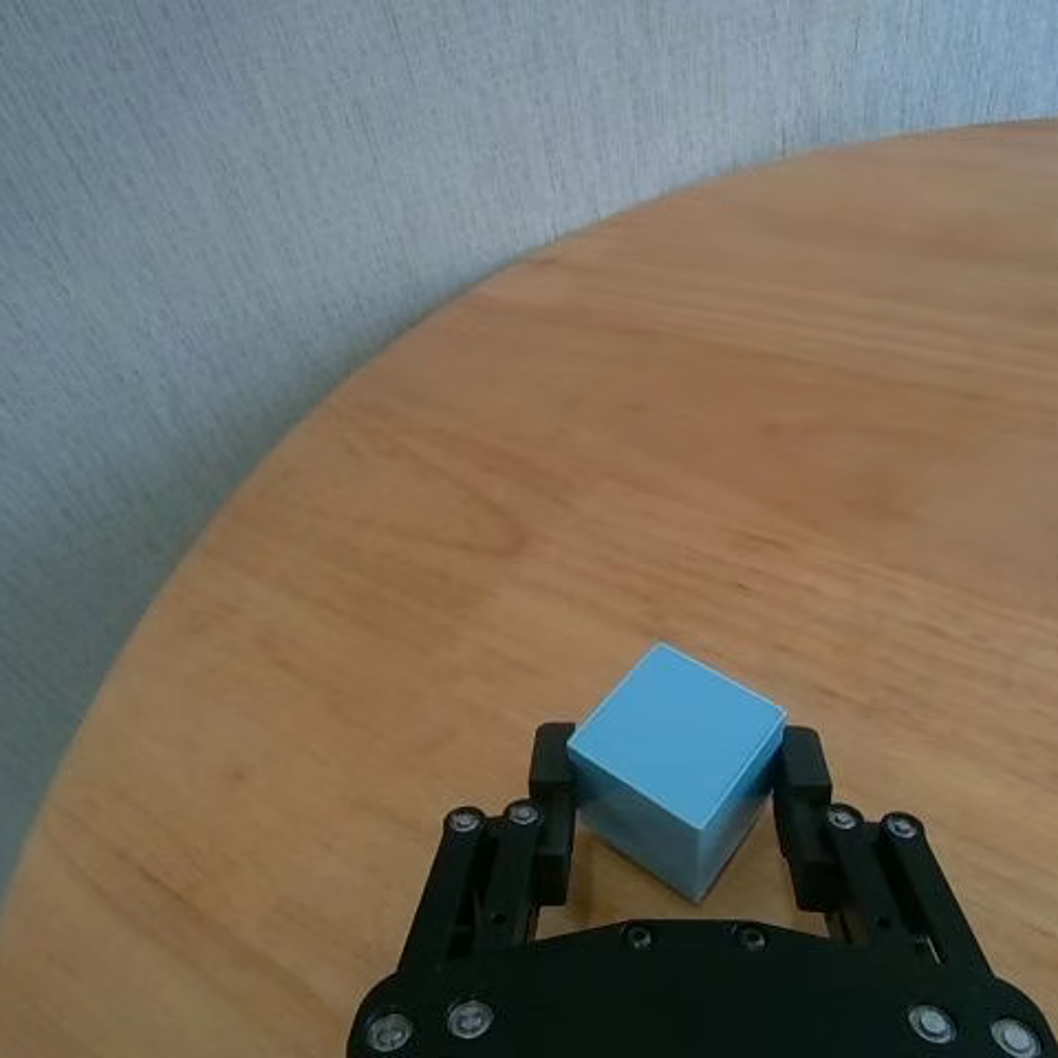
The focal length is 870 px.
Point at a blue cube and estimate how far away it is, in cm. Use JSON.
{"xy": [673, 754], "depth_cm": 15.6}
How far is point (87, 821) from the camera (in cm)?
20.5
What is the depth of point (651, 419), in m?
0.280
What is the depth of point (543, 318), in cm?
33.2
